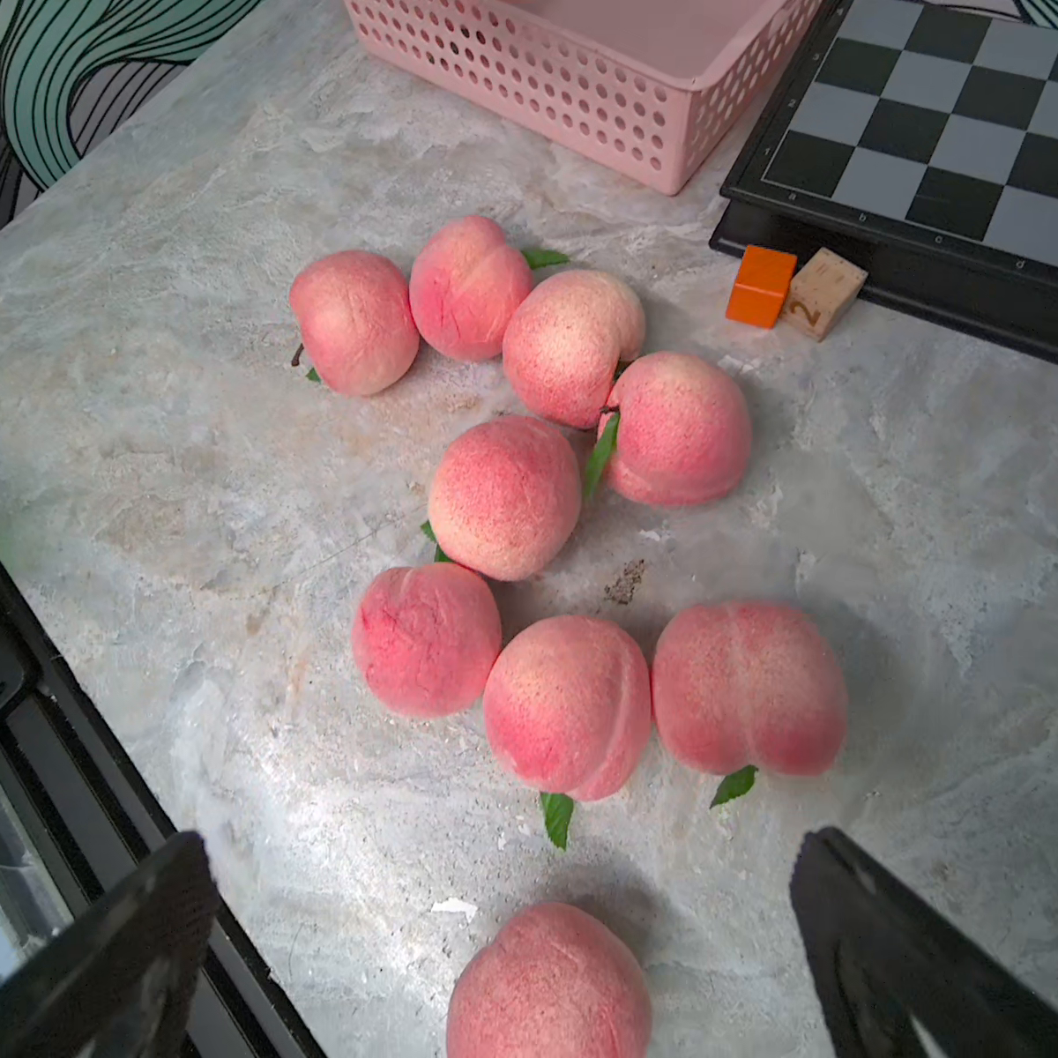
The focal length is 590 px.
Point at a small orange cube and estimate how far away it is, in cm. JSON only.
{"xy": [763, 277], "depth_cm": 34.1}
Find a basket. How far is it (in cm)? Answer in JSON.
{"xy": [633, 78], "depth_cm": 34.9}
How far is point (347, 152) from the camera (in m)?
0.468
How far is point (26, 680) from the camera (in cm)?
35.1
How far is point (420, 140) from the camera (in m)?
0.460
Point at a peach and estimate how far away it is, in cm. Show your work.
Position in the image: (551, 994)
Edge pixels: (458, 980), (644, 980)
Apparent size = 644 − 458 = 186 px
True size ≈ 7.3 cm
Distance = focal length × true size / apparent size = 590 × 7.3 / 186 = 23.2 cm
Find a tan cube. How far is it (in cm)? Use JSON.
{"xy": [827, 284], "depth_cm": 33.3}
